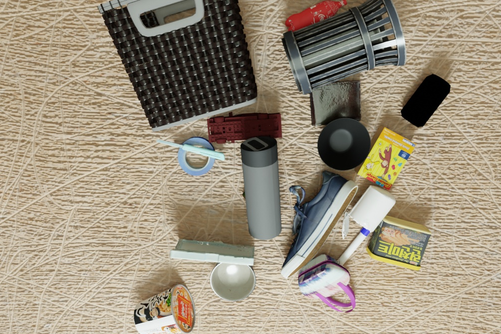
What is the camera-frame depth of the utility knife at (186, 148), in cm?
109.9
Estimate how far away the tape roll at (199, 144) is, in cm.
112.0
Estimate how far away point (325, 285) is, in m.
1.15
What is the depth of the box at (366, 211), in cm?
112.5
